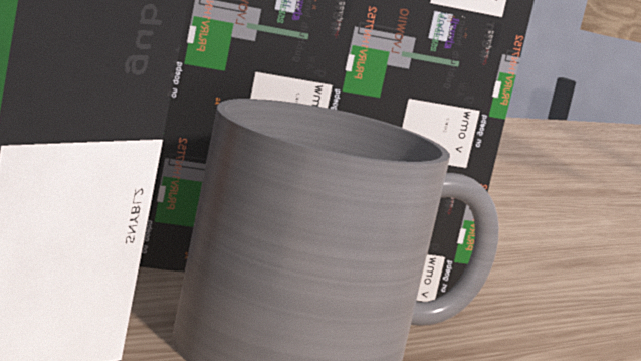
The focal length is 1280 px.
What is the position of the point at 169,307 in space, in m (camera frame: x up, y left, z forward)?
(-0.053, 0.063, 0.539)

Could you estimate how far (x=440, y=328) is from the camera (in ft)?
1.923

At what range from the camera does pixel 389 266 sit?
0.467 meters

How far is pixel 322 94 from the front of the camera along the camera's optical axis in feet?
1.899

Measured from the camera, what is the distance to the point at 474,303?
0.635m

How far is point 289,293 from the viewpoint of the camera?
46.0 cm

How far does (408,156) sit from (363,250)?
0.246 ft

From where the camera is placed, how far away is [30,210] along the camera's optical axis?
32.1cm

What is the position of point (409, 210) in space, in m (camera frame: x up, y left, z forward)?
(-0.011, -0.032, 0.465)

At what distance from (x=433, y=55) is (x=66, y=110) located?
0.959ft

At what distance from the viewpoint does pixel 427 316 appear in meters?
0.524

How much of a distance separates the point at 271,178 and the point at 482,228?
0.110m

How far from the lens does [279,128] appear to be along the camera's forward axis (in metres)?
0.530

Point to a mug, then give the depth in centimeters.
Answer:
(317,251), 45.6 centimeters
